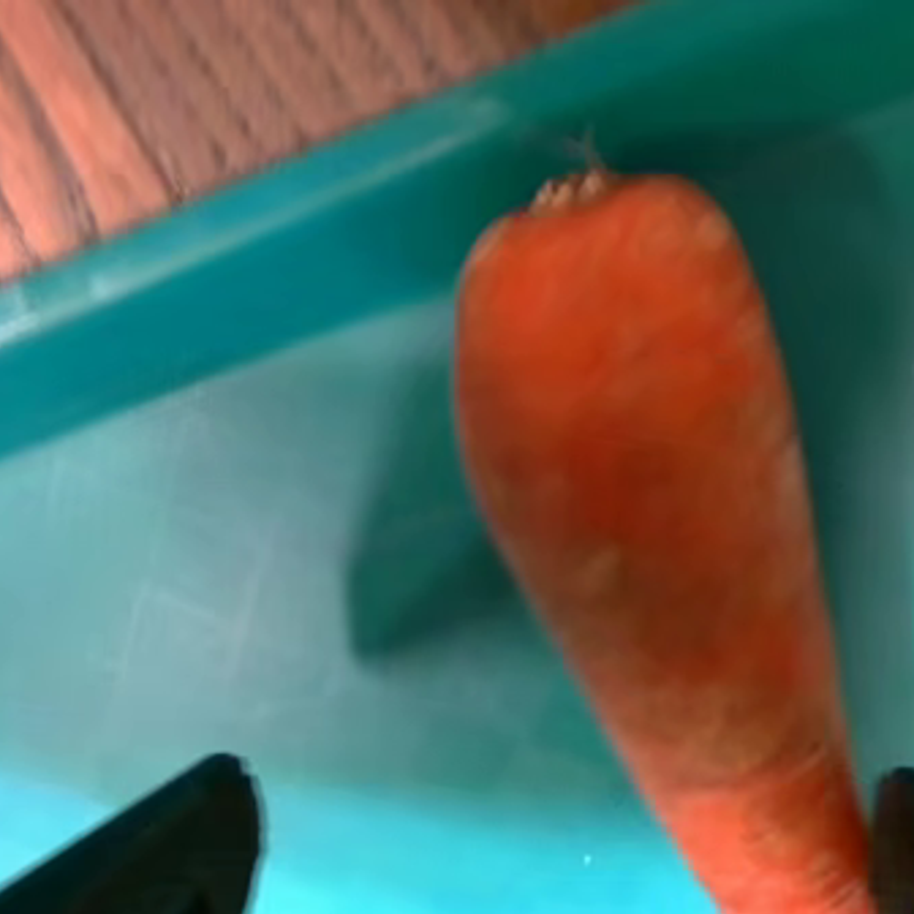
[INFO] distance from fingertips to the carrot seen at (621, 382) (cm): 5.0
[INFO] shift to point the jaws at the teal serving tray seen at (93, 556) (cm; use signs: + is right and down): [-5.7, -1.8]
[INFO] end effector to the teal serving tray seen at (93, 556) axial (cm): 2.2
